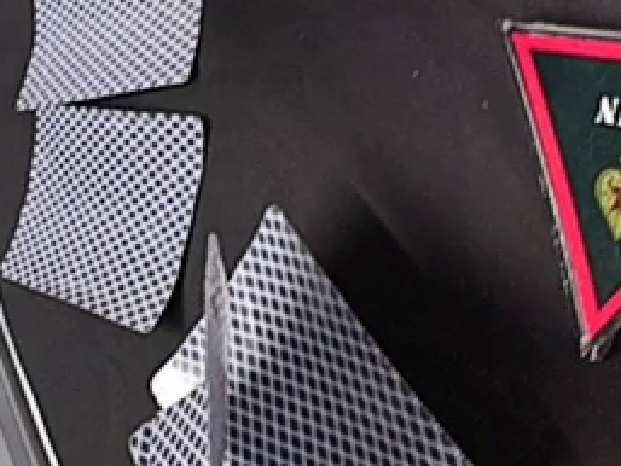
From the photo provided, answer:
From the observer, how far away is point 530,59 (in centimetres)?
15.4

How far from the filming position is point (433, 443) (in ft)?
0.486

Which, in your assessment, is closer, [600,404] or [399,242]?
[600,404]

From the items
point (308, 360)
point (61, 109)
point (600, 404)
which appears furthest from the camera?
point (61, 109)

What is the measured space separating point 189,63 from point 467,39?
87 millimetres

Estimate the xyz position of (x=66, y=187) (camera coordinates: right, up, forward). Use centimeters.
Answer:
(-7.8, 1.4, 25.6)

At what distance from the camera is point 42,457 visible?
0.853 feet

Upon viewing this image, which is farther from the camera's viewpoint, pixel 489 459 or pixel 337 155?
pixel 337 155

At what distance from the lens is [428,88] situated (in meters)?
0.179

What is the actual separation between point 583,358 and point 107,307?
0.138 meters

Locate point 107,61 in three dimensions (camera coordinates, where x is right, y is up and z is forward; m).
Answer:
(-0.064, 0.054, 0.249)

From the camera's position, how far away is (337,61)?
19.6 centimetres

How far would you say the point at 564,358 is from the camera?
15.3 centimetres

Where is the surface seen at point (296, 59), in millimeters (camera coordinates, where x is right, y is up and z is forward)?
(-3, 44, 204)

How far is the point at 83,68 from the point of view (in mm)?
257

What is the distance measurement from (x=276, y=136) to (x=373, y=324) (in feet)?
0.181

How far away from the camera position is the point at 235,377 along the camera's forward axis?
179mm

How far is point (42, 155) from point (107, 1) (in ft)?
0.189

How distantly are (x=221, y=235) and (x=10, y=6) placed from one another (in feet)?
0.516

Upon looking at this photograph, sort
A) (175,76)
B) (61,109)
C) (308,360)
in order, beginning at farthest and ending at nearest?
1. (61,109)
2. (175,76)
3. (308,360)

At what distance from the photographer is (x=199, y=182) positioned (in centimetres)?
21.9

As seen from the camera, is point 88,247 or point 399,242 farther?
point 88,247
